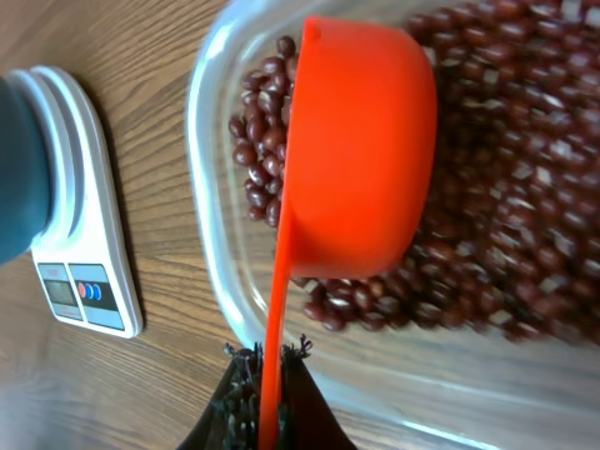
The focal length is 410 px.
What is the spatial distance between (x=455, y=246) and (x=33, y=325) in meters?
0.529

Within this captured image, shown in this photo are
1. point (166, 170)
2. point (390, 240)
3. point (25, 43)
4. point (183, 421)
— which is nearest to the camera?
point (390, 240)

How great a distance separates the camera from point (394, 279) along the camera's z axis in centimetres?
12.7

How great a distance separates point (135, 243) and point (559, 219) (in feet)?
0.887

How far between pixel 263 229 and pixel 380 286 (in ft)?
0.140

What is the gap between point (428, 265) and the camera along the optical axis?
12.4 cm

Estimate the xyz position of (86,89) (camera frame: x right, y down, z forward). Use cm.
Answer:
(-16.7, -10.7, 30.7)

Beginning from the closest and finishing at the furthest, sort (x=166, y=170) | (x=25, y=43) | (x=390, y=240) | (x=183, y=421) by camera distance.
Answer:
(x=390, y=240) → (x=166, y=170) → (x=183, y=421) → (x=25, y=43)

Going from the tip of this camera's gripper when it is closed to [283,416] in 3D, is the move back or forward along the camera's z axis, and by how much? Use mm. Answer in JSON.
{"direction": "back", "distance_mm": 28}

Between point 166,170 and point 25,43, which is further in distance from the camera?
point 25,43

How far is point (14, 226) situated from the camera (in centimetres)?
26.3

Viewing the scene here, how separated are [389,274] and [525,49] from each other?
0.236 ft

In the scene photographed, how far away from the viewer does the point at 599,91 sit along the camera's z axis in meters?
0.105

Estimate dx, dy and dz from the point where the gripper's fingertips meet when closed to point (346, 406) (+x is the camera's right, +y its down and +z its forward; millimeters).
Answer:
(28, 56, 108)

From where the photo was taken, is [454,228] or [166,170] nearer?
[454,228]

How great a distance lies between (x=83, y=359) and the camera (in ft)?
1.304

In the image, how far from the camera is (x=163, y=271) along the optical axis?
11.15 inches

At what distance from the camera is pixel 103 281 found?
298 mm

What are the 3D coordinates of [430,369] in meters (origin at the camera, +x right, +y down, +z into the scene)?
(0.054, 0.060, 0.172)

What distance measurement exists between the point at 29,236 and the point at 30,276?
21.7 centimetres

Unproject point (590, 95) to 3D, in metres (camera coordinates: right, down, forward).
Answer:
(0.073, -0.033, 0.106)

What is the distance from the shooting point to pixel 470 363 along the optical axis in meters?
0.162

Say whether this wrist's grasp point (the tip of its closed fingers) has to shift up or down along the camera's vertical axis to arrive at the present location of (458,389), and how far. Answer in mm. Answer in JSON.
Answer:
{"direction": "down", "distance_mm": 32}

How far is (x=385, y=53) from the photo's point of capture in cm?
9.3

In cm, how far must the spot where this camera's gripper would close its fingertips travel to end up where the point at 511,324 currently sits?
6.5

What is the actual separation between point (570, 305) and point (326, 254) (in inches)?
2.49

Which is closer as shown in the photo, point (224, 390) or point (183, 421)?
point (224, 390)
